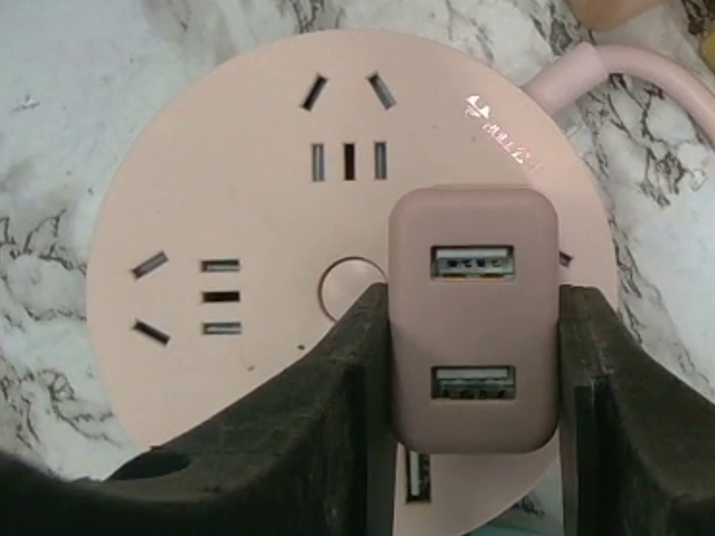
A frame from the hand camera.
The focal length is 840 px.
- Which one's further back, the pink USB plug located at (471, 308) or the round pink socket hub located at (241, 291)?
- The round pink socket hub
- Which one's further back, the spot at (291, 506) or the spot at (175, 302)?
- The spot at (175, 302)
- Which one's further back, the spot at (308, 6) or the spot at (318, 506)?
- The spot at (308, 6)
- how far apart the pink USB plug located at (471, 308) and the round pink socket hub located at (241, 291)
Answer in cm. No need to be exact.
- 7cm
- Using depth, how far is the spot at (364, 166) from the spot at (291, 506), in cm? No need to be exact.
- 11cm
- How far would I have to move to get from the spot at (318, 506) to the spot at (212, 218) in a straight line, in cm? No need to be exact.
- 11cm
